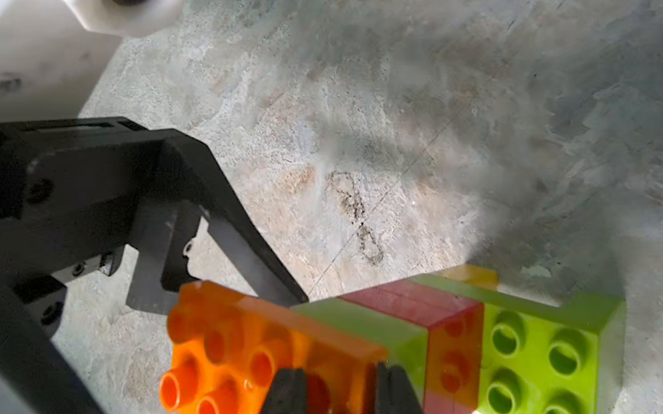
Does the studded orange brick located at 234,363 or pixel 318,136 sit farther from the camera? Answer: pixel 318,136
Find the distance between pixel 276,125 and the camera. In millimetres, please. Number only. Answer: 276
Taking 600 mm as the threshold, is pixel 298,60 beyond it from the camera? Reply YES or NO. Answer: NO
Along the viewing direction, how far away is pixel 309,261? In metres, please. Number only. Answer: 0.262
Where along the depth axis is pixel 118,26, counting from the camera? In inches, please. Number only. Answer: 4.1
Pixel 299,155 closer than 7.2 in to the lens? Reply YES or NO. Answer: NO
